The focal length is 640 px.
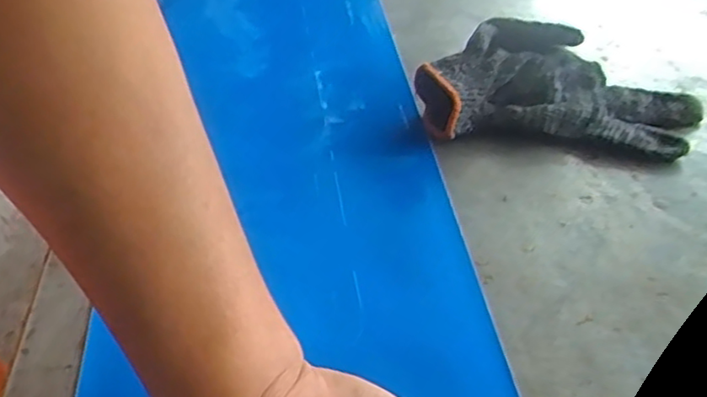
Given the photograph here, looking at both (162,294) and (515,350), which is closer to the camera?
(162,294)

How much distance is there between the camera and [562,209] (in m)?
0.372

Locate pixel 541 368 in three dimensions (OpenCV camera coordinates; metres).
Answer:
(0.087, 0.079, 0.298)

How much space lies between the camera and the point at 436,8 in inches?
22.00

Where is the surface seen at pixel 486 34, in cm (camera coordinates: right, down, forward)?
(9.0, -11.0, 43.3)

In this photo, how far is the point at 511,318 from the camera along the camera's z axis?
0.319 metres

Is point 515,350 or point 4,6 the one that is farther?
point 515,350

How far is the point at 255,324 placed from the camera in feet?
0.782

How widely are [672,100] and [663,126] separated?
2.5 cm

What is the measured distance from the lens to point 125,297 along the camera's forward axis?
221 millimetres

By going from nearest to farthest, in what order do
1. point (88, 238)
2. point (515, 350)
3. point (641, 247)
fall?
1. point (88, 238)
2. point (515, 350)
3. point (641, 247)

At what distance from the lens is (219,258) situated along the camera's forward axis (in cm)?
23.2

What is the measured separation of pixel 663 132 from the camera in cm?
40.9

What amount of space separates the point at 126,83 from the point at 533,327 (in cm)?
21.7

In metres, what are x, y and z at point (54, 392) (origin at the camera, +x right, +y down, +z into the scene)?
(-0.141, 0.091, 0.301)

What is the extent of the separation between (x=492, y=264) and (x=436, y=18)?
0.924ft

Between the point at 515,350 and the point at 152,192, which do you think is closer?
the point at 152,192

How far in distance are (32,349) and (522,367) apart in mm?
238

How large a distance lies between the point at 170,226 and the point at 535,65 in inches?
11.78

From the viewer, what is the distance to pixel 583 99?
42.5 cm

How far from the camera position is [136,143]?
21.4cm

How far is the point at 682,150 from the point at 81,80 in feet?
1.143

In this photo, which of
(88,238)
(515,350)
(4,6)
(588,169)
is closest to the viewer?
(4,6)
